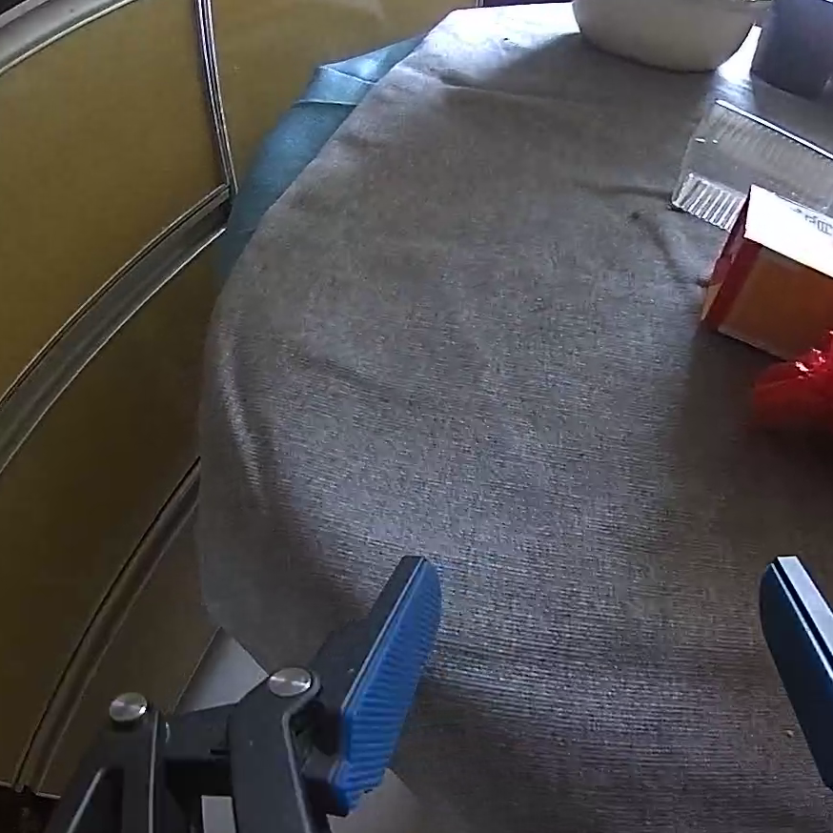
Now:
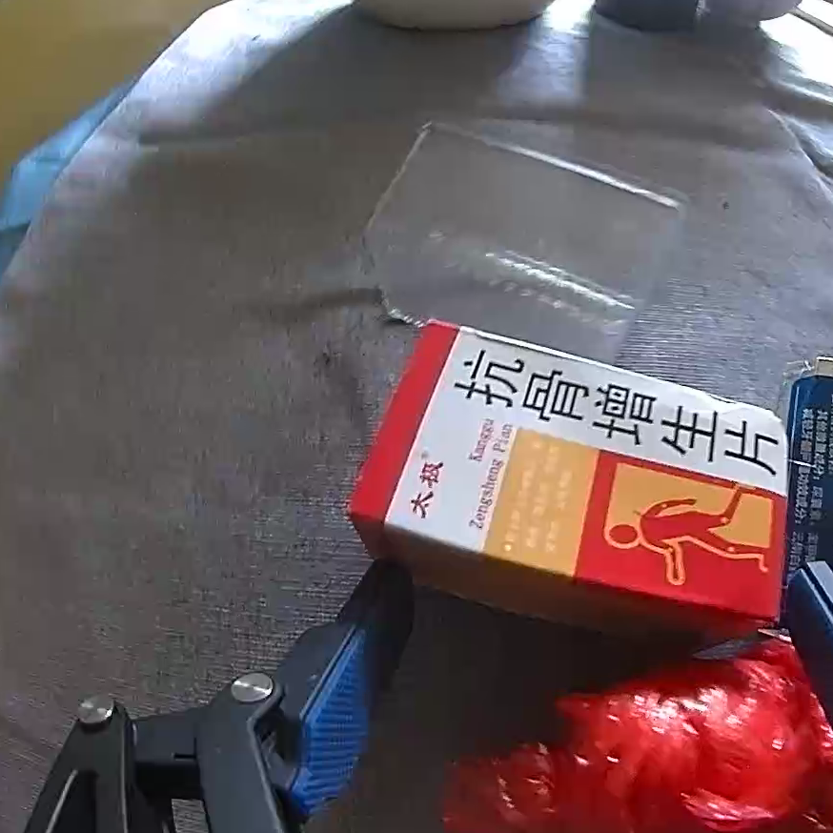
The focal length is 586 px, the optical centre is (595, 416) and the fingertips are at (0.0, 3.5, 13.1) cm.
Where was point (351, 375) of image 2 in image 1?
[652, 226]
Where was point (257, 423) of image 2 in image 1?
[593, 235]
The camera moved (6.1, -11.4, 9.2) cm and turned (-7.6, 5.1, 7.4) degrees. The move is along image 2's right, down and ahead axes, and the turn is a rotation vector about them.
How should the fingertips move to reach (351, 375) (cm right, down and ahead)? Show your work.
Match in image 1: (652, 226)
Lens distortion: small
With the camera's turn undone = (652, 226) rotated by (7.6, -5.1, -7.4) degrees = (570, 134)
Shift in y = 134 - 375 = -241 px
Pixels from centre = 134 - 416 = -282 px
Depth = (focal length * move down - pixels from centre * move ahead) / shift = (586 * (-11.4) - (-282) * 9.2) / (-241) = (-6680.4 - (-2594.4)) / (-241) = -4086 / (-241) = 17.0 cm
Right of the camera ~ -7.6 cm
Down from the camera ~ -1.3 cm
Offset = (right, down, depth) - fingertips = (-7.6, -1.3, 17.0) - (0.0, 3.5, 13.1) = (-7.6, -4.8, 3.9) cm
If I closed now, would that point be between the fingertips? no
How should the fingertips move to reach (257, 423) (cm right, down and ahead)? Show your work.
Match in image 1: (593, 235)
Lens distortion: large, but it has little effect on this depth
With the camera's turn undone = (593, 235) rotated by (7.6, -5.1, -7.4) degrees = (509, 150)
Shift in y = 150 - 423 = -273 px
Pixels from centre = 150 - 416 = -266 px
Depth = (focal length * move down - pixels from centre * move ahead) / shift = (586 * (-11.4) - (-266) * 9.2) / (-273) = (-6680.4 - (-2447.2)) / (-273) = -4233.2 / (-273) = 15.5 cm
Right of the camera ~ -10.1 cm
Down from the camera ~ 0.2 cm
Offset = (right, down, depth) - fingertips = (-10.1, 0.2, 15.5) - (0.0, 3.5, 13.1) = (-10.1, -3.3, 2.4) cm
If I closed now, would that point be between the fingertips? no
